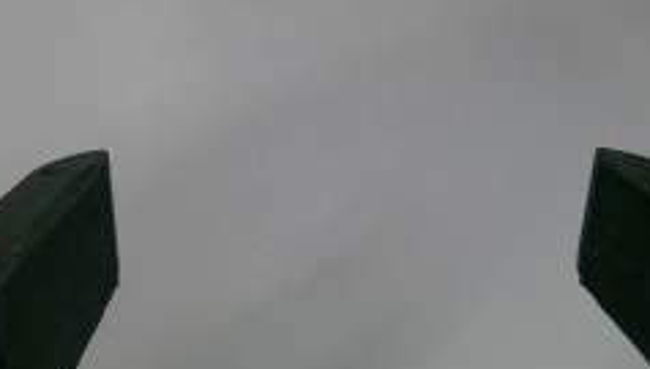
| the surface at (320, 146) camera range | 227 millimetres |
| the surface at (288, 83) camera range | 247 millimetres |
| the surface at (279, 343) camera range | 180 millimetres |
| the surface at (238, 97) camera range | 241 millimetres |
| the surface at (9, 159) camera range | 215 millimetres |
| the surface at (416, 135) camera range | 233 millimetres |
